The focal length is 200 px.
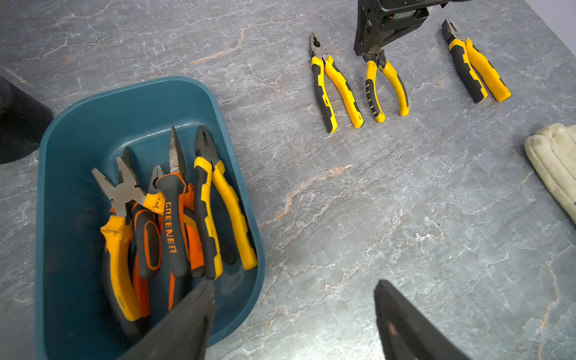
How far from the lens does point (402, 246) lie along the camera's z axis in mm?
241

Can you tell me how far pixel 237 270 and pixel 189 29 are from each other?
1.217 ft

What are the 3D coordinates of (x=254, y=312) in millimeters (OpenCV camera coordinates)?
(-37, 131, 210)

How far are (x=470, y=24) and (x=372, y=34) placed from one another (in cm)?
30.0

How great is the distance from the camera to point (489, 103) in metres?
0.326

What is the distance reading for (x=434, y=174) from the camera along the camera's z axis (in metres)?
0.276

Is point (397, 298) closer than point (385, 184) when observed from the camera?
Yes

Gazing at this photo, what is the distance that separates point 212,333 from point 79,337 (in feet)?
0.347

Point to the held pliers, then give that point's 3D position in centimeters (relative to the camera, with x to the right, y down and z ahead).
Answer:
(394, 81), at (15.0, -12.9, 29.0)

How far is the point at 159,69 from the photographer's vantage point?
0.311 metres

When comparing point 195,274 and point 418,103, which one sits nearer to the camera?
point 195,274

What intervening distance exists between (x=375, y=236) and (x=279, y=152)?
0.155 meters

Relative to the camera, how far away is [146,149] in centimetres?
25.9

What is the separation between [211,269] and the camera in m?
0.176

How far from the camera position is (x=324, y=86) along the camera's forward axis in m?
0.316

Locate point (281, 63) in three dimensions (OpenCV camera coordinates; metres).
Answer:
(-0.015, -0.173, 0.329)

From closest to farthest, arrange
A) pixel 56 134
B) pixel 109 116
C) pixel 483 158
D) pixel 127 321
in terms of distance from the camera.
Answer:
pixel 127 321 < pixel 56 134 < pixel 109 116 < pixel 483 158

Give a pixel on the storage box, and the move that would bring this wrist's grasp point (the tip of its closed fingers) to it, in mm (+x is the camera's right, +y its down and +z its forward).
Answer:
(102, 134), offset (-218, -97, 139)

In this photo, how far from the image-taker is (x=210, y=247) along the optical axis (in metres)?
0.184
